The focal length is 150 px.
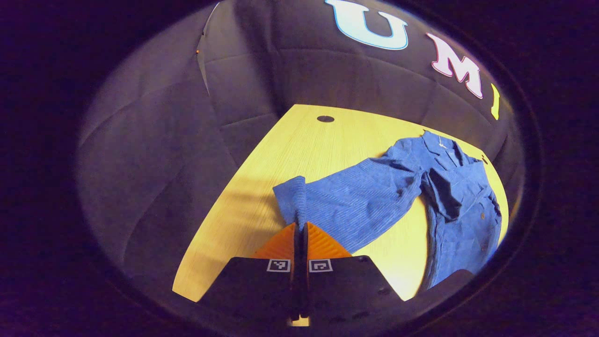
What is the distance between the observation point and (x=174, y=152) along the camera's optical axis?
40.0 centimetres

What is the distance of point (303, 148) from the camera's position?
0.353 m

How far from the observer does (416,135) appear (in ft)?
1.356

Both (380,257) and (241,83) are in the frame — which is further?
(241,83)

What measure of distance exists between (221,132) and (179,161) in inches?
10.44

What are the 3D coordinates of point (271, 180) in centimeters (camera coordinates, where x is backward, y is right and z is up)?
(-27.5, -5.1, -1.6)

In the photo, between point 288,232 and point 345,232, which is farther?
point 345,232

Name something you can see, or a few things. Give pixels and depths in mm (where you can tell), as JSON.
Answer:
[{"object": "held sleeve", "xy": [360, 196], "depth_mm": 225}, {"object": "blue garment", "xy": [460, 210]}]

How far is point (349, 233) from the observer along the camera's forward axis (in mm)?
178

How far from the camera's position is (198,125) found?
47.7cm

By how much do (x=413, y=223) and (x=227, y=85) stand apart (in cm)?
74.4

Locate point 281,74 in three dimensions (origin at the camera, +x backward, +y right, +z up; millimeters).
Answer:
(-450, -69, 421)

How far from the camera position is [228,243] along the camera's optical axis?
0.178m

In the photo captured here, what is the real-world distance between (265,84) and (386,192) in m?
0.570

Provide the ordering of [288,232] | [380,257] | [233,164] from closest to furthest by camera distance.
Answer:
1. [288,232]
2. [380,257]
3. [233,164]

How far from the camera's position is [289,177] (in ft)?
0.921

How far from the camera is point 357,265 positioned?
6.6 cm

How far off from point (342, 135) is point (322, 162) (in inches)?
5.78
